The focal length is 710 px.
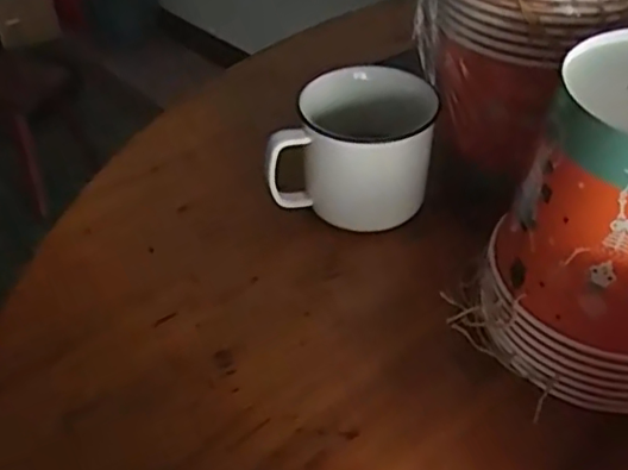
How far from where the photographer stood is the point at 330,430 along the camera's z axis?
0.44 meters

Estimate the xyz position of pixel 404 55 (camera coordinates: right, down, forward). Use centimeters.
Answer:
(9.6, -18.8, 75.9)

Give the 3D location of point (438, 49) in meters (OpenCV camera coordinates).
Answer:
(0.096, -0.143, 0.559)

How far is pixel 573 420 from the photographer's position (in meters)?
0.43

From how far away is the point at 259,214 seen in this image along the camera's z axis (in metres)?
0.59

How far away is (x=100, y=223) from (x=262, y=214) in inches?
5.24

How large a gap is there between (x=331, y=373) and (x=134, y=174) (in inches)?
10.71

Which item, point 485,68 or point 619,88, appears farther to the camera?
point 485,68

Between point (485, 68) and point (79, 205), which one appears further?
point (79, 205)

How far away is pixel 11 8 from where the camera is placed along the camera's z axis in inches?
94.49

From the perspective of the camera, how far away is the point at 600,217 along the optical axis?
37.6cm

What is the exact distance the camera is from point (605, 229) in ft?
1.23

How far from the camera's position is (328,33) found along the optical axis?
0.82 metres

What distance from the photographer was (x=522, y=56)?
0.50 m

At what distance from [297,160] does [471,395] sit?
0.714 ft

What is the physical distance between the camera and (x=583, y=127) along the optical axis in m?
0.37

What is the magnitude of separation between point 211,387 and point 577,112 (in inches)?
10.80

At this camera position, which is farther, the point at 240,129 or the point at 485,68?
the point at 240,129

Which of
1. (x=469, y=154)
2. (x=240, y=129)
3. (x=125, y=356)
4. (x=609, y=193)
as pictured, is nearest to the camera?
(x=609, y=193)

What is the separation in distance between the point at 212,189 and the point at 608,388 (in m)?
0.35

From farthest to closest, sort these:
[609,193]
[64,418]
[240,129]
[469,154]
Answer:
[240,129]
[469,154]
[64,418]
[609,193]

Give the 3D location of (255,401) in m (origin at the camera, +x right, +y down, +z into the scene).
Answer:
(-0.038, 0.107, 0.451)

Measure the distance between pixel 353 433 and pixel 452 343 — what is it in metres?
0.10
